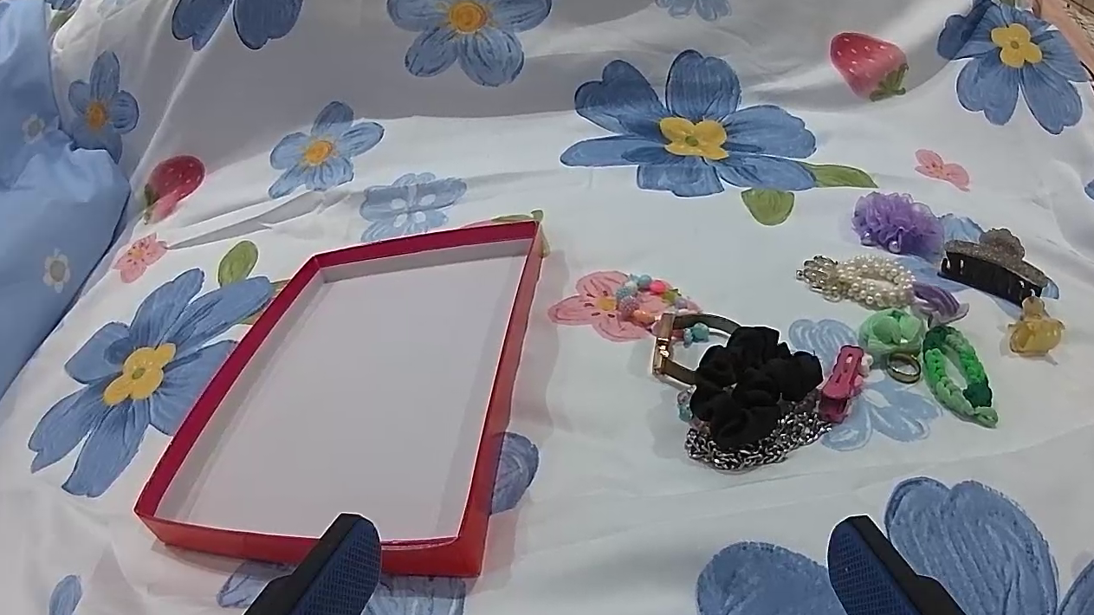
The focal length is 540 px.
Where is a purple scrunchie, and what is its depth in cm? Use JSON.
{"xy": [891, 222], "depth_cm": 39.0}
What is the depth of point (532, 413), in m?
0.283
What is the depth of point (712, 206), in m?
0.438
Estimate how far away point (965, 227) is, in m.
0.421
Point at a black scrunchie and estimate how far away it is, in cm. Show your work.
Location: (747, 378)
Opposite edges: (713, 346), (781, 416)
Size in the image = √((781 − 713)² + (416 − 346)²) = 98 px
Real size ≈ 4.9 cm
Depth = focal length × real size ÷ size in the image = 540 × 4.9 ÷ 98 = 27.0 cm
